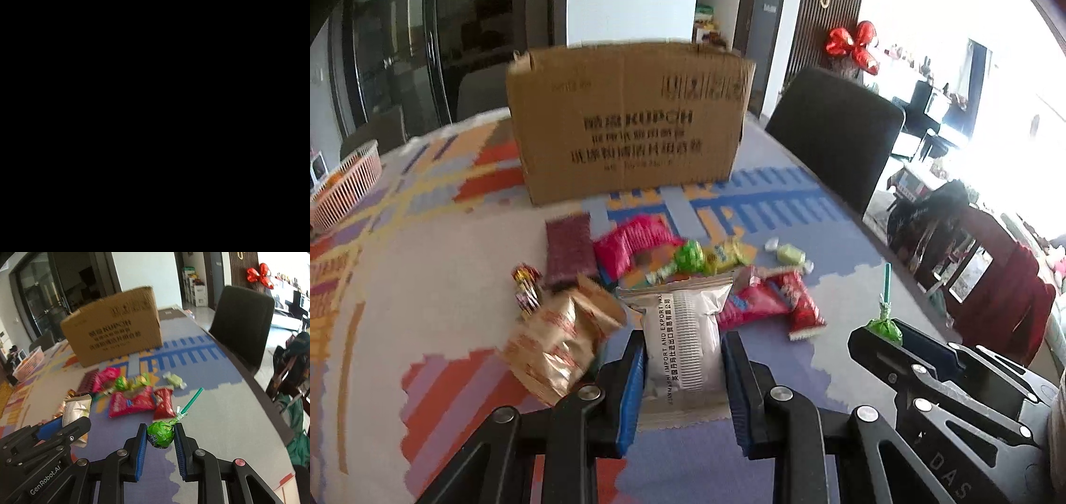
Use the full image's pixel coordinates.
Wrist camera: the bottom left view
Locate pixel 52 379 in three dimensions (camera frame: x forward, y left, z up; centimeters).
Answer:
(37.1, 36.0, 0.6)

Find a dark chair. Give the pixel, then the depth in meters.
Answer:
(241, 328), 0.554 meters

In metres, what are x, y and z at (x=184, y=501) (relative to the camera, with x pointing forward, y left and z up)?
(0.098, -0.031, -0.135)

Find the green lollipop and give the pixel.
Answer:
(160,435)

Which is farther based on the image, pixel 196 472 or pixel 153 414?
pixel 153 414

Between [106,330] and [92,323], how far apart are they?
3.8 cm

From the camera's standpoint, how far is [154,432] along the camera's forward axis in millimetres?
100

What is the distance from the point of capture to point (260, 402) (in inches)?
6.73

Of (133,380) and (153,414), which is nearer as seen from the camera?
(153,414)

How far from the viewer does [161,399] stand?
0.195 metres

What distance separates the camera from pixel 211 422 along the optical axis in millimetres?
170

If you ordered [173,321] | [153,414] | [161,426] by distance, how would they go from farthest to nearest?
[173,321] → [153,414] → [161,426]

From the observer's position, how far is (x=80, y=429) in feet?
0.387

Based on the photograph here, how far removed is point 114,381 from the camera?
252 mm

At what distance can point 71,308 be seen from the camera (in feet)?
9.675

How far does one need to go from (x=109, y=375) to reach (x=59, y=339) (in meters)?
1.990

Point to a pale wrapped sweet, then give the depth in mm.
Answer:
(173,380), 231 mm

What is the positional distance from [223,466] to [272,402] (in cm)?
19.2

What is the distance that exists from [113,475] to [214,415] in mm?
167

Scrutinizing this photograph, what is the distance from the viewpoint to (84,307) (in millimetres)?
355

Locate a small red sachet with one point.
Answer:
(164, 403)
